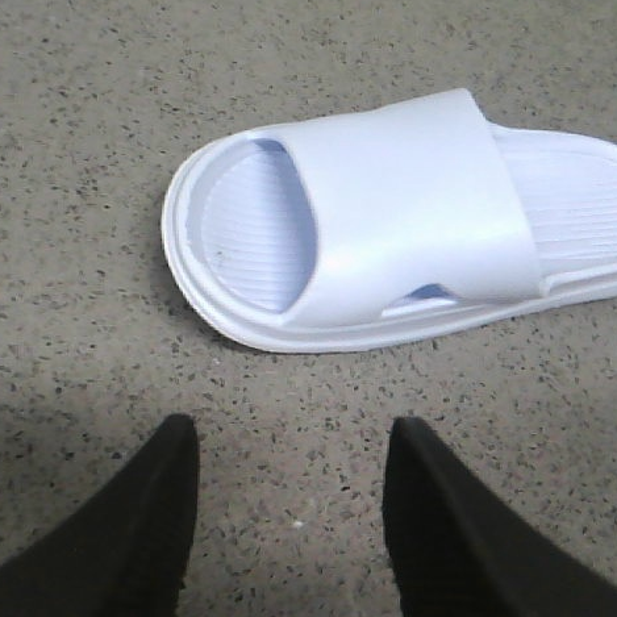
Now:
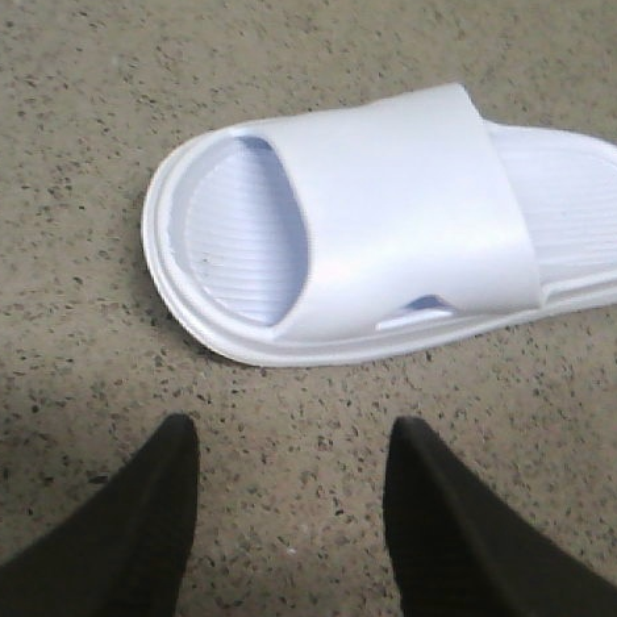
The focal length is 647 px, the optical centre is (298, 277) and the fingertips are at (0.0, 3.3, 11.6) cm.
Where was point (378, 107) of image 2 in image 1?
[386, 110]
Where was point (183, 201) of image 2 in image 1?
[200, 199]
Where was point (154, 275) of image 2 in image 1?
[172, 266]
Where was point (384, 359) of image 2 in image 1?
[391, 347]
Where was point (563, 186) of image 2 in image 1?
[569, 184]
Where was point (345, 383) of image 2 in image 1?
[353, 369]
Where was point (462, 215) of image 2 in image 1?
[465, 209]
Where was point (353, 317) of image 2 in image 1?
[359, 305]
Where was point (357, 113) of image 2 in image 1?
[368, 118]
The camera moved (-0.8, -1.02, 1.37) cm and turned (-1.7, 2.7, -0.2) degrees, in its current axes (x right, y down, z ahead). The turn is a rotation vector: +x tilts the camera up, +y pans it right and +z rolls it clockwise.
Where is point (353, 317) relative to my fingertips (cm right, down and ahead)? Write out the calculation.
Match in image 1: (359, 305)
Lens distortion: small
Without the rotation = (359, 305) rotated by (1.7, -2.7, 0.2) degrees = (328, 286)
Parallax in y = 286 − 317 = -31 px
Pixels from centre = 286 − 277 = 9 px
Depth = (focal length × move down − pixels from centre × move ahead) / parallax = (647 × (-1.02) − 9 × 1.37) / (-31) = (-659.94 − 12.33) / (-31) = -672.27 / (-31) = 21.7 cm
Right of the camera = (x − centre x) × depth / focal length = (353 − 298) × 21.7 / 647 = 1.8 cm
Down from the camera = (y − centre y) × depth / focal length = (317 − 277) × 21.7 / 647 = 1.3 cm
Offset = (right, down, depth) − fingertips = (1.8, 1.3, 21.7) − (0.0, 3.3, 11.6) = (1.8, -2.0, 10.1) cm
Would closing now pinch that exact spot? no
